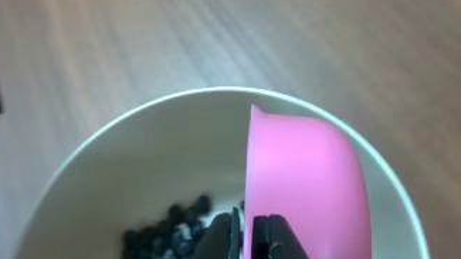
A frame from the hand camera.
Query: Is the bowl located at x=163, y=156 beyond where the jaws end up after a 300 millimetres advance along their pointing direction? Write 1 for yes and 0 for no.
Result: 0
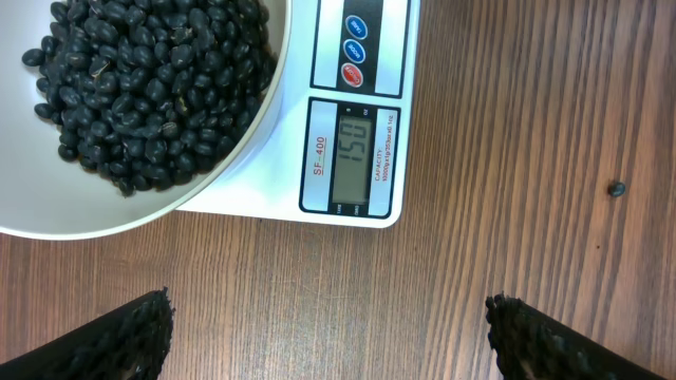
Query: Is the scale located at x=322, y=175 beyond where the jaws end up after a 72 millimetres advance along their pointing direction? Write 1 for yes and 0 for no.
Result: 1
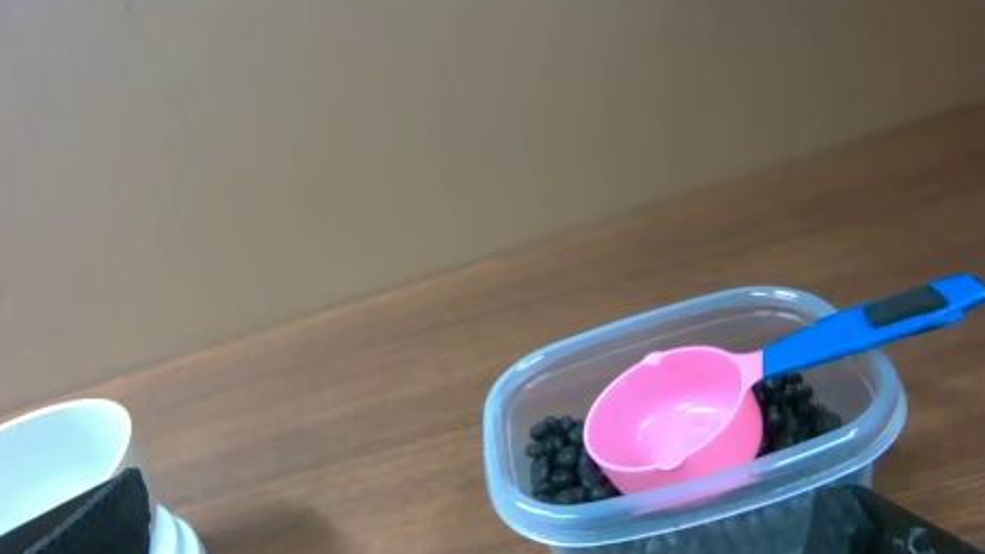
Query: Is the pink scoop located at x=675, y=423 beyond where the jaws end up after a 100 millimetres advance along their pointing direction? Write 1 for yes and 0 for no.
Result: 1
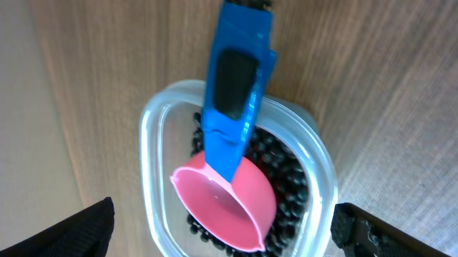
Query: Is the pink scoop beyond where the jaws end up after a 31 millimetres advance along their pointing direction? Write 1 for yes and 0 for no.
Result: 1
